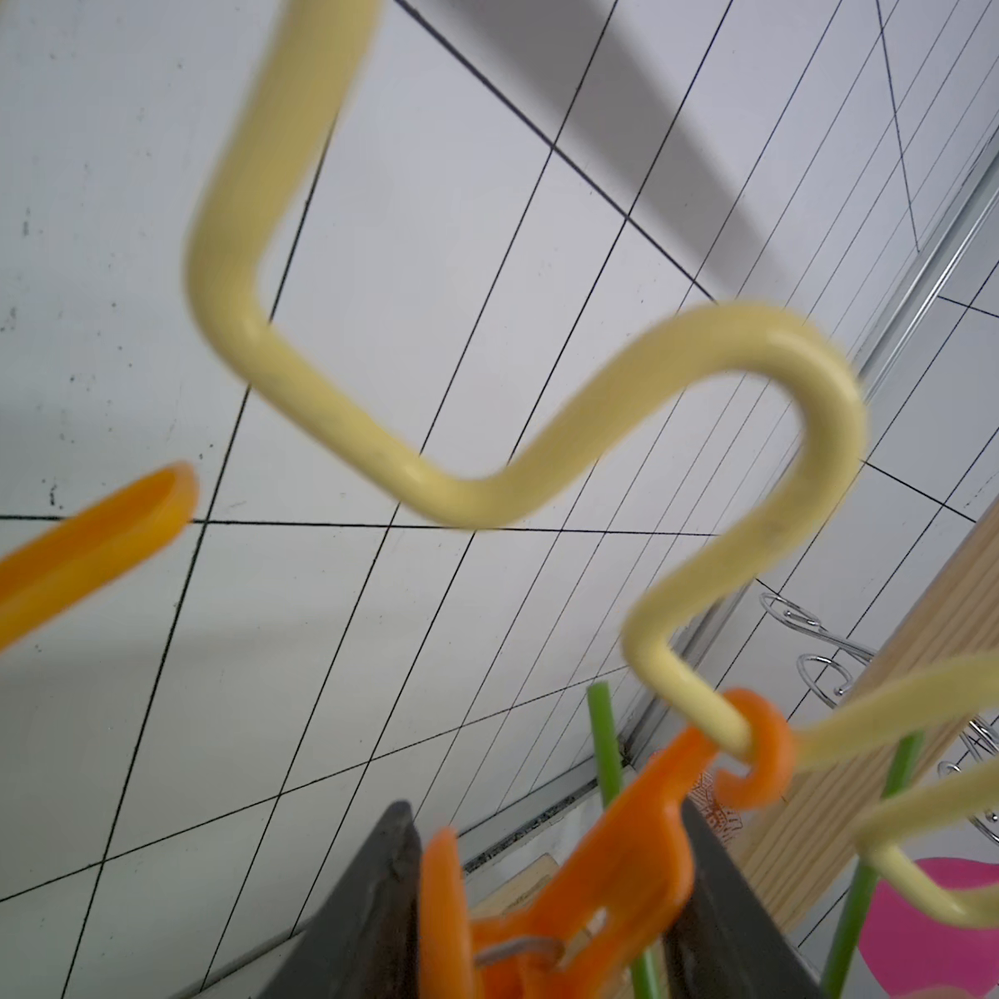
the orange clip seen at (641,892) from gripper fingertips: 1.0 in
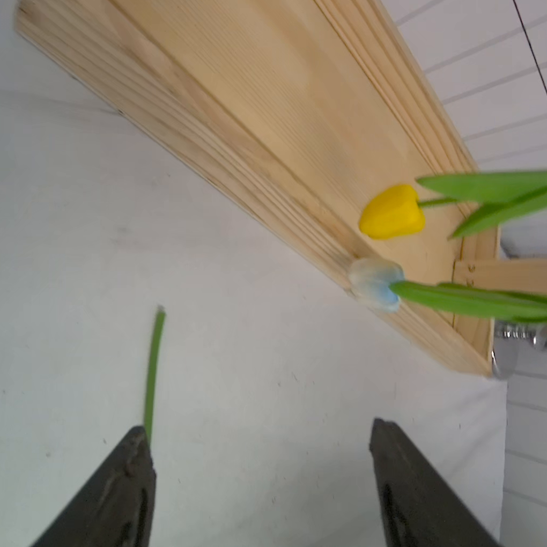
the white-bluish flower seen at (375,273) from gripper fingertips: 7.8 in
